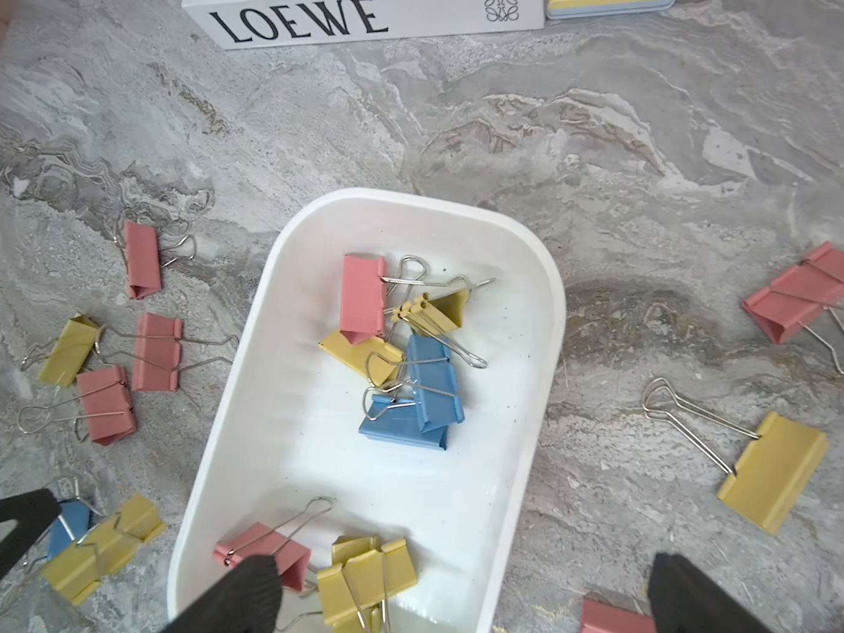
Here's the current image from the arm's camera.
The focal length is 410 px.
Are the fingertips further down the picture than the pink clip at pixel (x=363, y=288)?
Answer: Yes.
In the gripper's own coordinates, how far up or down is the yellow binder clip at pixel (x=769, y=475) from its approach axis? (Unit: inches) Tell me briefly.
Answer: Shift 2.3 in down.
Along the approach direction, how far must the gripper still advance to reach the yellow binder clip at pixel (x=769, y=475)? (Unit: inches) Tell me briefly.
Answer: 3.6 in from the fingertips.
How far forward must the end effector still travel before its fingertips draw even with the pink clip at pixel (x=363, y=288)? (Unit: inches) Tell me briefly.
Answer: 7.0 in from the fingertips.
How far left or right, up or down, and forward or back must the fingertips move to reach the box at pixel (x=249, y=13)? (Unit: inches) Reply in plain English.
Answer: About 6.6 in to the left, 6.2 in up and 12.5 in forward.
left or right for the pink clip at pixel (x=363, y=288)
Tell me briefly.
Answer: The pink clip at pixel (x=363, y=288)? left.
